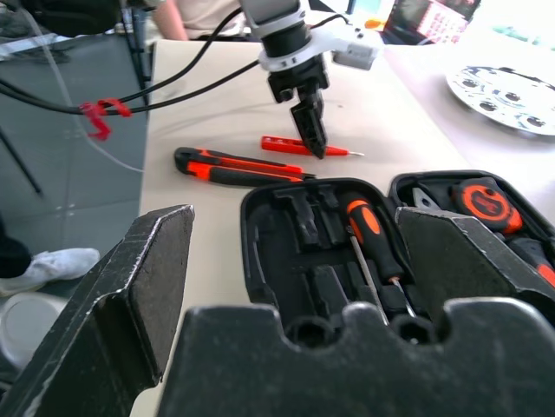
Q1. Report the depth value at pixel [436, 120]. No need to be exact. Reply in plain English.
A1. Its depth is about 48 cm.

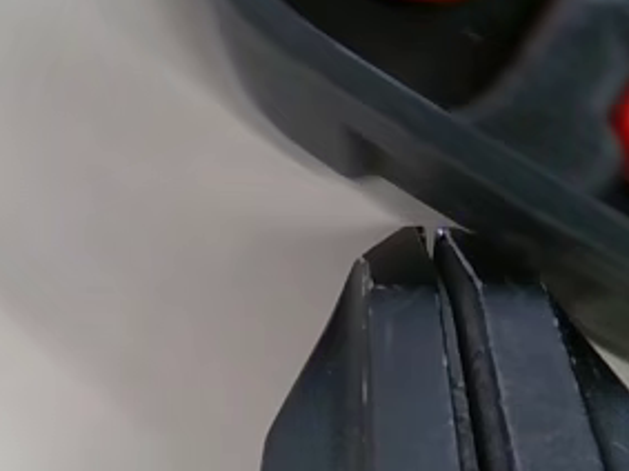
Q2. Report the depth value at pixel [614, 116]. No need to be exact. Reply in plain English.
A2. Its depth is about 9 cm.

